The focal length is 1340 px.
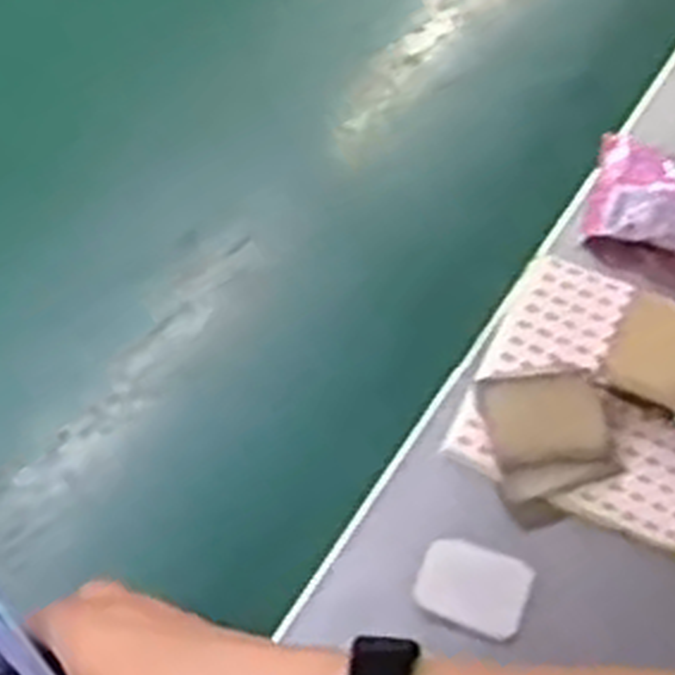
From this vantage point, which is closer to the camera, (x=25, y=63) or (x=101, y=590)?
(x=101, y=590)

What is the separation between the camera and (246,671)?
0.476 meters

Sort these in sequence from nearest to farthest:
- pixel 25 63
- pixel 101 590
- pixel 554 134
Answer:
1. pixel 101 590
2. pixel 554 134
3. pixel 25 63

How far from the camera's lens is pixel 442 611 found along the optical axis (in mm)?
572

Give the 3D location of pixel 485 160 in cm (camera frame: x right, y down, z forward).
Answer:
(8.4, -10.0, 75.5)

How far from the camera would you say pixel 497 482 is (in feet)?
1.979

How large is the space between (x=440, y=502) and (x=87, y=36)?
1.639 ft

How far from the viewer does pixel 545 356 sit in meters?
0.631

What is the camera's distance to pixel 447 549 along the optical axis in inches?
22.76

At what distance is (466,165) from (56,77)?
1.128ft

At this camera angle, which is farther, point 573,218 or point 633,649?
point 573,218

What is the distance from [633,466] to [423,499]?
9.6 cm

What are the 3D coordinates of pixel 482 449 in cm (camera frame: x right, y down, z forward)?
(6.5, 5.0, 60.4)

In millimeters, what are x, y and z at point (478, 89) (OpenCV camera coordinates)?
(79, -140, 746)

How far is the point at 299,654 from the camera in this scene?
47.8cm

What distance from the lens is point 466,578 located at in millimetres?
575

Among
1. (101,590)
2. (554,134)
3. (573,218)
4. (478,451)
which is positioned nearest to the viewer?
(101,590)

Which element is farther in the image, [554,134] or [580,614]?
[554,134]

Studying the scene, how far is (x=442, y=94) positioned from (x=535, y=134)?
0.057 metres

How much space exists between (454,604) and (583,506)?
0.074 meters

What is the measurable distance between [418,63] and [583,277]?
0.578ft

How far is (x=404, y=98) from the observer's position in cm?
75.6

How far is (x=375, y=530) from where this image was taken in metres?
0.581
